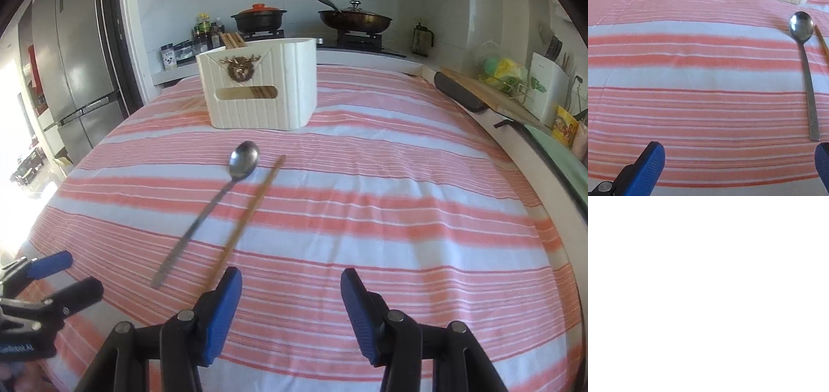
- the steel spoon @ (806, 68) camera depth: 20 cm.
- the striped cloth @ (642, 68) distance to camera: 19 cm.
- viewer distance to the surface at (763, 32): 23 cm.
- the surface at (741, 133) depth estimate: 15 cm.
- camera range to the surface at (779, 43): 22 cm.
